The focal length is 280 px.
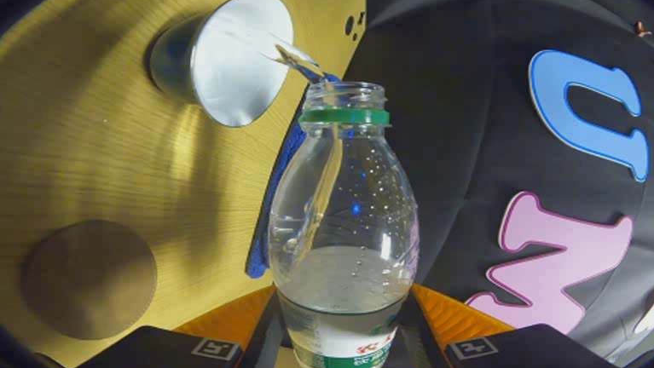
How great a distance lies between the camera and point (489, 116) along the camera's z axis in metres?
0.417

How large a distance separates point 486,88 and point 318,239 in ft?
1.643

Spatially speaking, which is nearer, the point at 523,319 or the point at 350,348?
the point at 350,348

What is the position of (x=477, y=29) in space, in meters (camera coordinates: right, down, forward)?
(0.279, -0.338, 0.379)

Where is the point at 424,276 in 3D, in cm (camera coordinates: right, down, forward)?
(17.7, 19.3, 45.0)

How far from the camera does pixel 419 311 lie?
107 mm

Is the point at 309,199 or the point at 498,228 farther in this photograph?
the point at 498,228

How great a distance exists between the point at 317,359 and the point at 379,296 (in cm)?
6.1

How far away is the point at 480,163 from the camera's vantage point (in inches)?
16.55

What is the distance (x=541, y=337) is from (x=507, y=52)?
544 mm

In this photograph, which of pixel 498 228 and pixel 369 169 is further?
pixel 498 228

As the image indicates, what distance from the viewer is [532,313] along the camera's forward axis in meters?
0.368

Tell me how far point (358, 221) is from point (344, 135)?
3.7cm

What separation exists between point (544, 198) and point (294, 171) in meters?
0.475

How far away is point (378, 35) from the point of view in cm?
46.2

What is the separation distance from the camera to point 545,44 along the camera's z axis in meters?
0.330

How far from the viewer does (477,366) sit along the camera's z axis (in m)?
0.057

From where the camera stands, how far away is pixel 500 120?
16.11 inches

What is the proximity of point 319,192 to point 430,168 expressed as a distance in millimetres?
401

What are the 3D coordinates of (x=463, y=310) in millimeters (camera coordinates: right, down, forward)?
(62, 66, 100)

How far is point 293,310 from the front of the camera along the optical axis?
0.112 m
